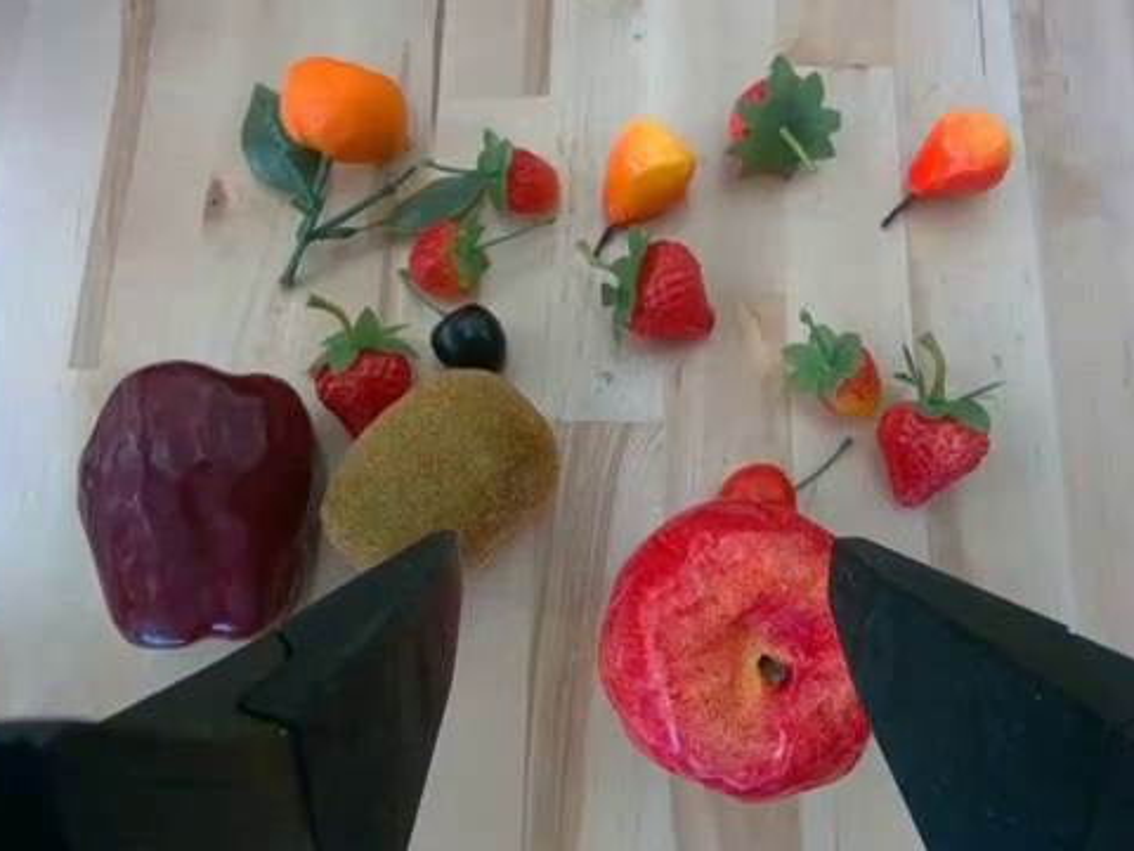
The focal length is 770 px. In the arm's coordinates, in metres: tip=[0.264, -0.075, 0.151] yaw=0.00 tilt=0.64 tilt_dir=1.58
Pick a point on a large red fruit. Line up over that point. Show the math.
Large red fruit: pixel (735, 644)
Where the gripper would land: (622, 610)
Offset right in the image ≈ 0.027 m
Offset up in the image ≈ -0.009 m
Image right, in the arm's axes = (cos(yaw), sin(yaw)) = (cos(0.00), sin(0.00)) = (1.000, 0.000)
Image up, in the arm's axes = (-sin(yaw), cos(yaw)) = (0.000, 1.000)
Move = offset right × image right + offset up × image up = 0.027 × (1.000, 0.000) + (-0.009) × (0.000, 1.000) = (0.027, -0.009) m
Target = tip + move = (0.264, -0.075) + (0.027, -0.009) = (0.291, -0.084) m
Distance to move = √(0.027² + (-0.009)²) = 0.028 m
Lined up to begin with (within 0.02 m)? 0.028 ≥ 0.02, so no
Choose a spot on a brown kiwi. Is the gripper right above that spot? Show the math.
Brown kiwi: pixel (442, 462)
Where the gripper would land: (622, 610)
Offset right in the image ≈ -0.049 m
Offset up in the image ≈ 0.040 m
Image right, in the arm's axes = (cos(yaw), sin(yaw)) = (cos(0.00), sin(0.00)) = (1.000, 0.000)
Image up, in the arm's axes = (-sin(yaw), cos(yaw)) = (0.000, 1.000)
Move = offset right × image right + offset up × image up = -0.049 × (1.000, 0.000) + 0.040 × (0.000, 1.000) = (-0.049, 0.040) m
Target = tip + move = (0.264, -0.075) + (-0.049, 0.040) = (0.215, -0.035) m
Distance to move = √((-0.049)² + 0.040²) = 0.063 m
Lined up (within 0.02 m)? 0.063 ≥ 0.02, so no
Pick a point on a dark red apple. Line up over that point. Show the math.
Dark red apple: pixel (197, 499)
Where the gripper would land: (622, 610)
Offset right in the image ≈ -0.115 m
Offset up in the image ≈ 0.029 m
Image right, in the arm's axes = (cos(yaw), sin(yaw)) = (cos(0.00), sin(0.00)) = (1.000, 0.000)
Image up, in the arm's axes = (-sin(yaw), cos(yaw)) = (0.000, 1.000)
Move = offset right × image right + offset up × image up = -0.115 × (1.000, 0.000) + 0.029 × (0.000, 1.000) = (-0.115, 0.029) m
Target = tip + move = (0.264, -0.075) + (-0.115, 0.029) = (0.149, -0.046) m
Distance to move = √((-0.115)² + 0.029²) = 0.119 m
Lined up to begin with (within 0.02 m)? 0.119 ≥ 0.02, so no
